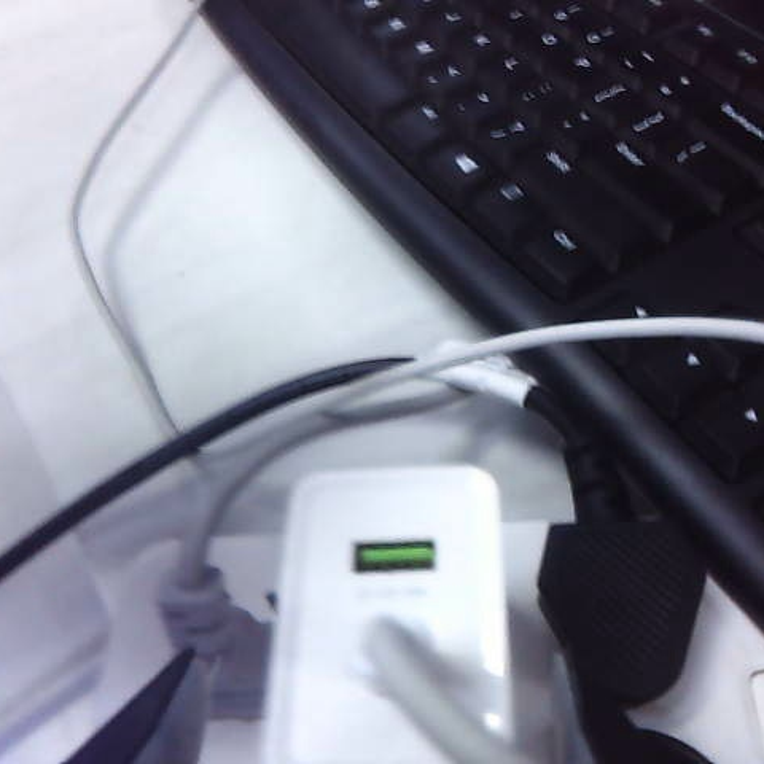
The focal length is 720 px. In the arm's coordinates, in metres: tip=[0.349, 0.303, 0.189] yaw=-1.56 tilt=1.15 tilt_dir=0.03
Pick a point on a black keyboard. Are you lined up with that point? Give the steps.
Black keyboard: at (624, 158)
Spot straight below the gripper: (385, 671)
Offset right in the image ≈ 0.058 m
Offset up in the image ≈ 0.160 m
Image right, in the arm's axes = (cos(yaw), sin(yaw)) = (cos(-1.56), sin(-1.56)) = (0.011, -1.000)
Image up, in the arm's axes = (-sin(yaw), cos(yaw)) = (1.000, 0.011)
Move = offset right × image right + offset up × image up = 0.058 × (0.011, -1.000) + 0.160 × (1.000, 0.011) = (0.161, -0.056) m
New position = tip + move = (0.349, 0.303) + (0.161, -0.056) = (0.510, 0.247) m
Distance to move = √(0.161² + (-0.056)²) = 0.170 m
Lined up (within 0.02 m)? 0.170 ≥ 0.02, so no
